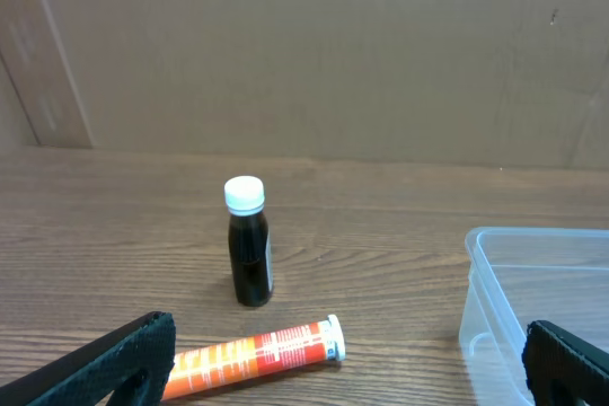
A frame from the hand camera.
Q: Does a band rising from the image's bottom edge touch the white cap at column 243, row 186 before it touches the orange tube? Return JSON.
A: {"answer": "no"}
Q: Which is safer from a crop that removes the bottom part of the photo, the white cap at column 243, row 186 or the orange tube? Return JSON.
A: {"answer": "the white cap"}
